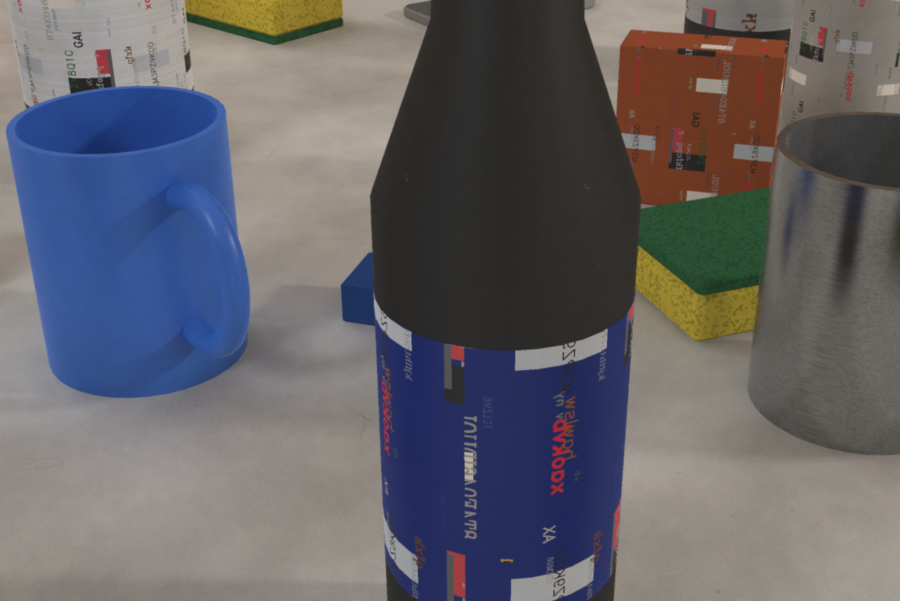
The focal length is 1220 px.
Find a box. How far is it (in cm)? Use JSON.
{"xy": [699, 112], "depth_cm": 58.4}
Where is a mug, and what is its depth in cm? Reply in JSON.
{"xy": [132, 238], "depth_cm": 42.8}
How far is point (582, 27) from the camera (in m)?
0.249
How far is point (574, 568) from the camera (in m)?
0.289
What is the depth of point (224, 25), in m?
0.901
